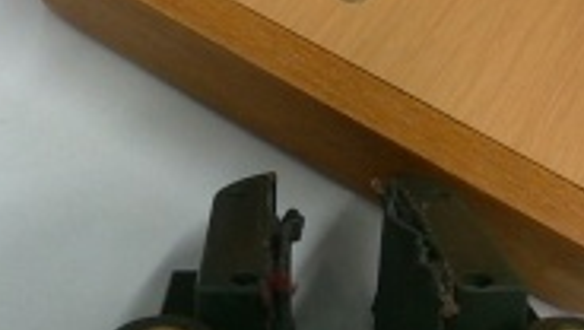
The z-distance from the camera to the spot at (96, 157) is 119 millimetres.
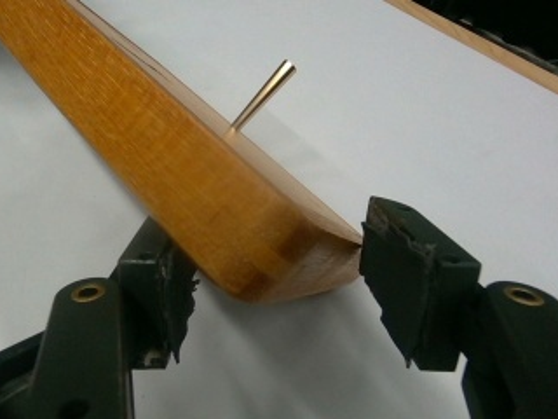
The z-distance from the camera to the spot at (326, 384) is 143 millimetres.
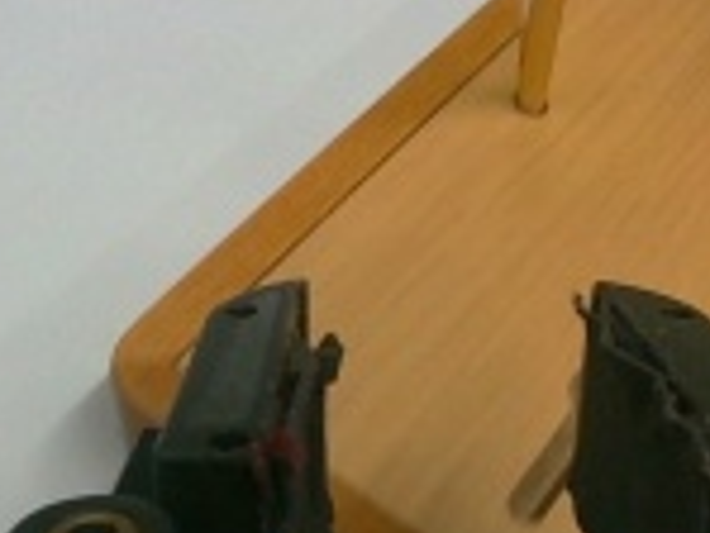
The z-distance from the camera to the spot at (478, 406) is 139 millimetres.
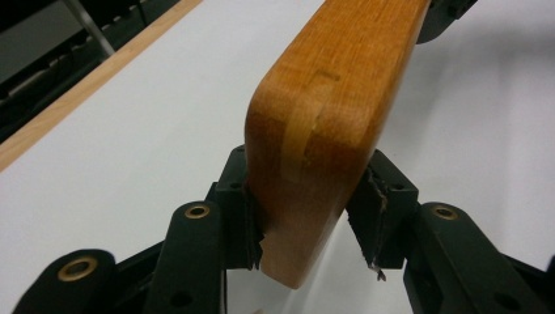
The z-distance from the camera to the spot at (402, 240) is 77 millimetres.
